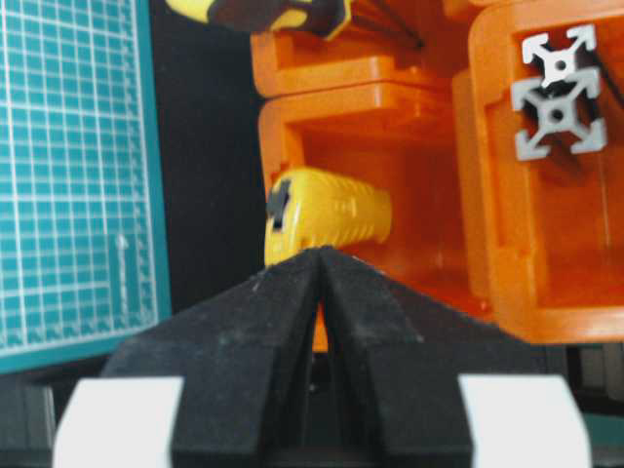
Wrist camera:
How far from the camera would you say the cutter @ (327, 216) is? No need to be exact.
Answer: 10 inches.
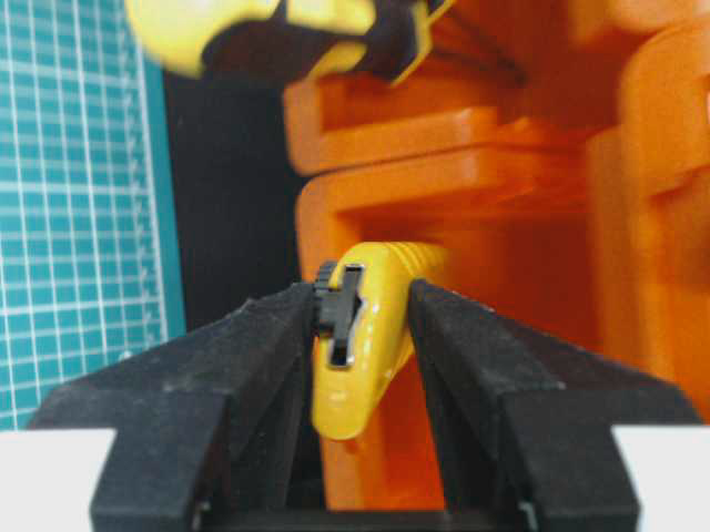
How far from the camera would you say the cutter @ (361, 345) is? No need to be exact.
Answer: 5 inches.
